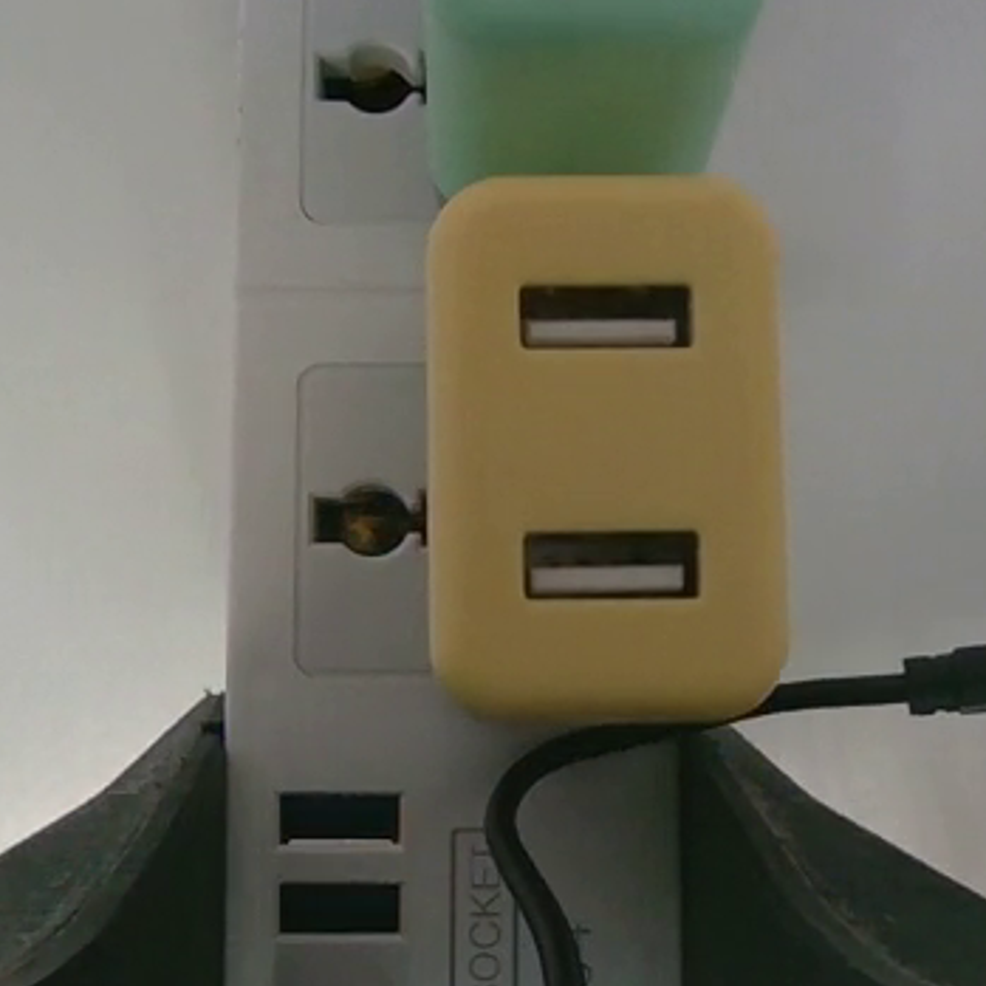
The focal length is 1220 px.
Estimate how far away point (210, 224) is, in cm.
19.6
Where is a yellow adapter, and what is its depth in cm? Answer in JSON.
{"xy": [606, 481], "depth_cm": 9.0}
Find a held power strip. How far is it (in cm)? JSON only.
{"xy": [354, 507], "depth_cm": 12.3}
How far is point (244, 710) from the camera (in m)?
0.121
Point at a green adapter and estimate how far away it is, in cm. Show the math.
Position in the image: (580, 29)
Opposite edges: (422, 49), (744, 49)
Size in the image = 744 - 422 = 322 px
Actual size ≈ 2.5 cm
Depth = focal length · actual size / size in the image = 1220 · 2.5 / 322 = 9.5 cm
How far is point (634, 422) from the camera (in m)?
0.090
